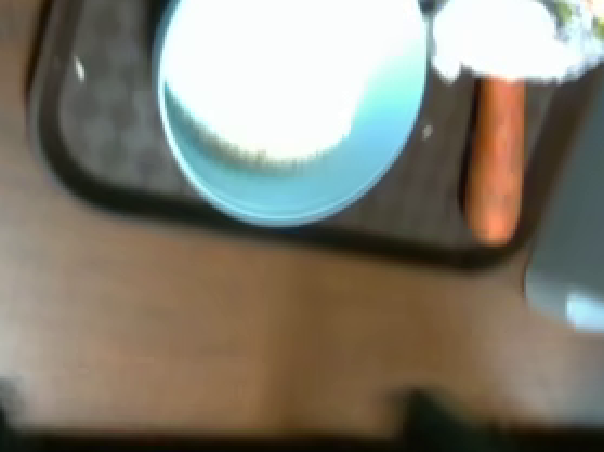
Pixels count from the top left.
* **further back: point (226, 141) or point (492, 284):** point (492, 284)
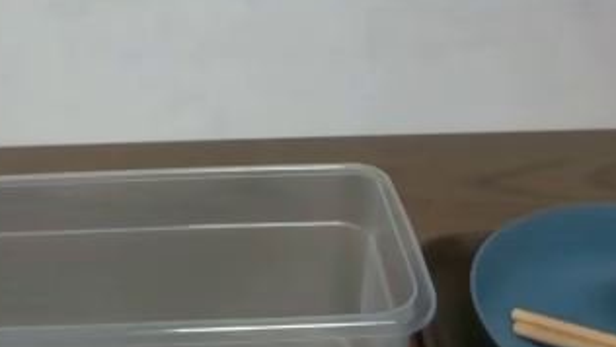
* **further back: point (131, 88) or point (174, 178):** point (131, 88)
